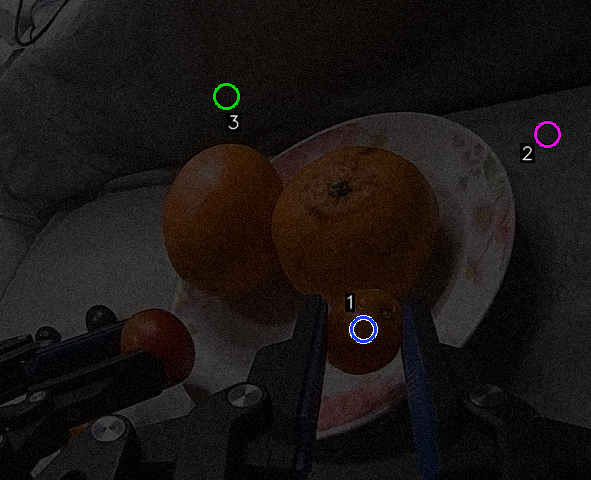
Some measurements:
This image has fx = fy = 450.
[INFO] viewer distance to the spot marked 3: 0.31m.
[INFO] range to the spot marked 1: 0.12m.
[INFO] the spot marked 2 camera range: 0.21m.
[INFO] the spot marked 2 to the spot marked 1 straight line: 0.16m.
